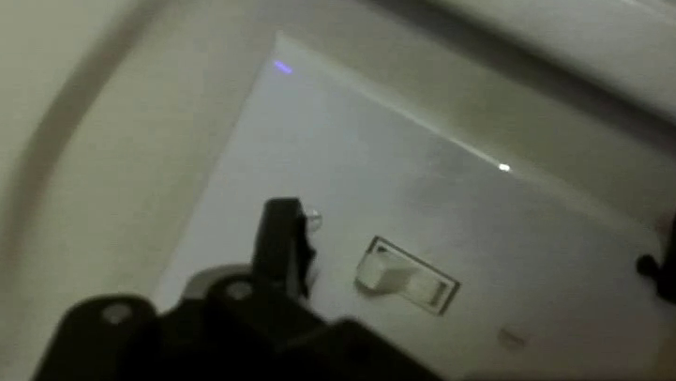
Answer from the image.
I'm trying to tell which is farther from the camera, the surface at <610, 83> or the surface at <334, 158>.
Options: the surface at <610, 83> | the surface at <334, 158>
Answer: the surface at <334, 158>
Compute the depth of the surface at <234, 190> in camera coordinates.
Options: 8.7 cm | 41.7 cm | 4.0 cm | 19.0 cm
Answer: 19.0 cm
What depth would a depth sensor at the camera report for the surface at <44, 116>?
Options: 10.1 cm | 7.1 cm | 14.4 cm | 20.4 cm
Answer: 20.4 cm
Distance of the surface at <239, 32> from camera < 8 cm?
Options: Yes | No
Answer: No
